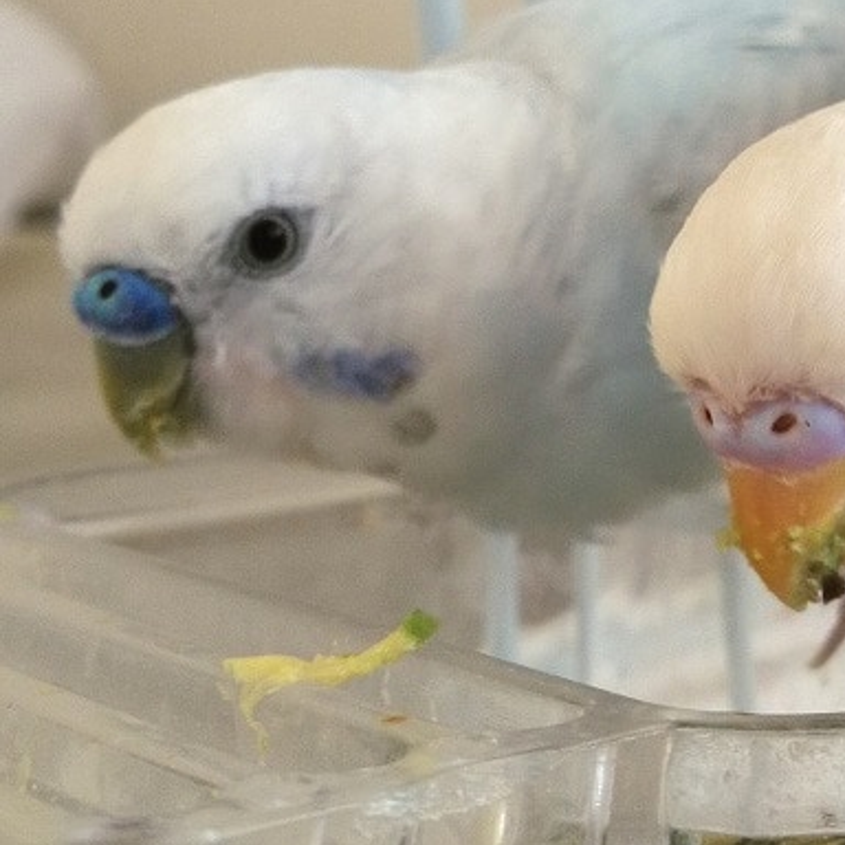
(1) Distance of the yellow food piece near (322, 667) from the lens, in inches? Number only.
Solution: 7.5
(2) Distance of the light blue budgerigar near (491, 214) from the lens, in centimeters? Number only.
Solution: 25.0
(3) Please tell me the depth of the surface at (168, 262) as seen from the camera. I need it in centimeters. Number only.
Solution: 23.6
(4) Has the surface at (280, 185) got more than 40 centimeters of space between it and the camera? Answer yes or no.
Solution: No.
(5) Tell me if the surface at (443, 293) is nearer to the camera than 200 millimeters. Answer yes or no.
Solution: No.
